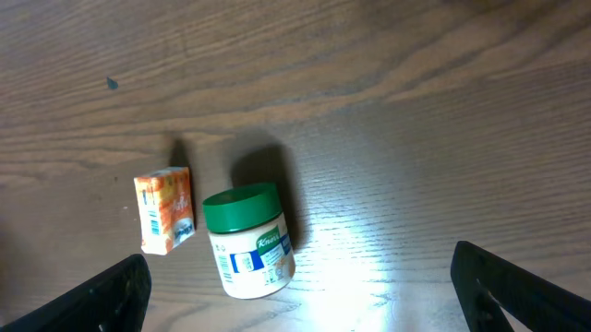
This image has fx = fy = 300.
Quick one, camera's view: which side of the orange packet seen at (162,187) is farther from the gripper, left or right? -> left
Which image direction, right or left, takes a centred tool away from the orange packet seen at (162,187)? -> right
